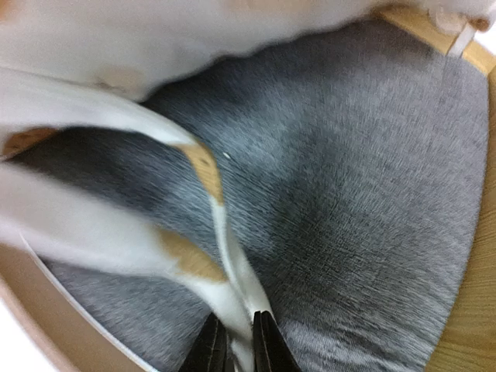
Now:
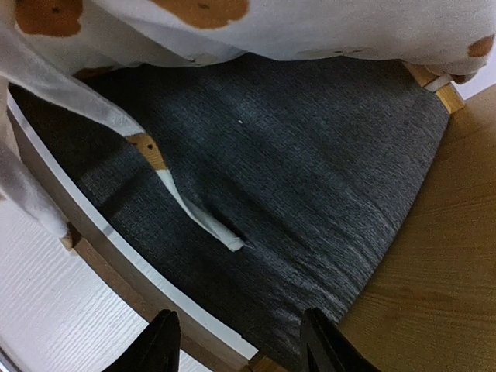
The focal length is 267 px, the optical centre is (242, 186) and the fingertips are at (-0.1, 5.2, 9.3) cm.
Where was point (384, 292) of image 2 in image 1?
[467, 340]
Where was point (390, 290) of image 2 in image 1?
[474, 336]
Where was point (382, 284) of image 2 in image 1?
[463, 328]
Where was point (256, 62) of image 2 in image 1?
[232, 71]
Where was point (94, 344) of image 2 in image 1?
out of view
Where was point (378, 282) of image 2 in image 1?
[457, 325]
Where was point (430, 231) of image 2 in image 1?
out of view
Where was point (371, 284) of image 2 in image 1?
[448, 330]
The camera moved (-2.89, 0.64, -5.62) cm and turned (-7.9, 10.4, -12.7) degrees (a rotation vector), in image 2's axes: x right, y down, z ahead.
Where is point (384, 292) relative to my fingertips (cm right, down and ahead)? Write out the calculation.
In image 1: (467, 340)
Lens distortion: too large to triangulate
Depth by eye ≈ 17.3 cm
Right of the camera ≈ 10.9 cm
Down from the camera ≈ 8.1 cm
From the fingertips = (right, down, depth) - fingertips = (10.9, 8.1, 17.3) - (-0.1, 5.2, 9.3) = (11.0, 2.9, 8.0) cm
Between the fingers? no
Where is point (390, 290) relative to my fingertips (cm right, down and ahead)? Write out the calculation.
In image 1: (474, 336)
Lens distortion: too large to triangulate
Depth by eye ≈ 17.0 cm
Right of the camera ≈ 11.2 cm
Down from the camera ≈ 7.8 cm
From the fingertips = (right, down, depth) - fingertips = (11.2, 7.8, 17.0) - (-0.1, 5.2, 9.3) = (11.3, 2.6, 7.7) cm
Between the fingers? no
